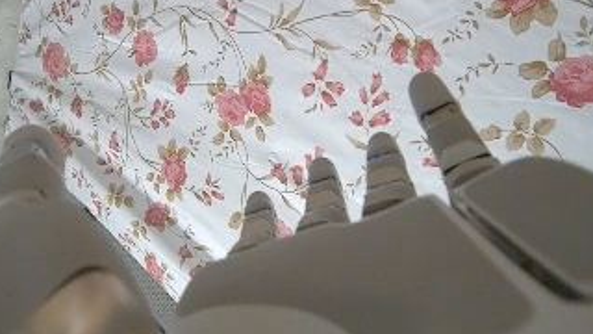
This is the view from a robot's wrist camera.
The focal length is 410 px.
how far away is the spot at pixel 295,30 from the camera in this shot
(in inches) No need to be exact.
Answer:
22
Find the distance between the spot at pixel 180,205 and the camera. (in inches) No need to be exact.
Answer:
27
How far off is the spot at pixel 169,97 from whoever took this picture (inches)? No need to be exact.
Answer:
26
